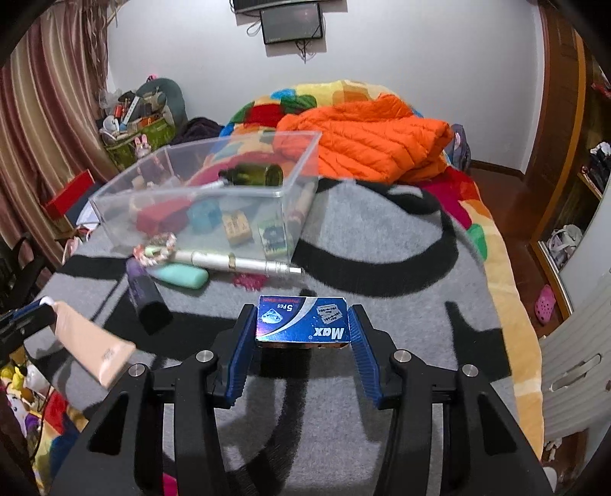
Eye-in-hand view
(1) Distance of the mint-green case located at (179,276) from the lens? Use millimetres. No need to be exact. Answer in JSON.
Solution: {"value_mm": 178}
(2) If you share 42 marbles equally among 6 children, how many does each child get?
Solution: Each child gets 7 marbles.
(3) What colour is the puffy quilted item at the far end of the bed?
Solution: bright orange
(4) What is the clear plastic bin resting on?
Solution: a grey and black blanket on the bed
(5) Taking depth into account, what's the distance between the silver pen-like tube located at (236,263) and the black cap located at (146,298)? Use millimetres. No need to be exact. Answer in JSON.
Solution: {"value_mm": 76}
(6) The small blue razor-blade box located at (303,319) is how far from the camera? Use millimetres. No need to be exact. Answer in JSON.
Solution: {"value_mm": 115}
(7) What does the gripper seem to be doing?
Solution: It seems to be picking up or moving a small box over the bed.
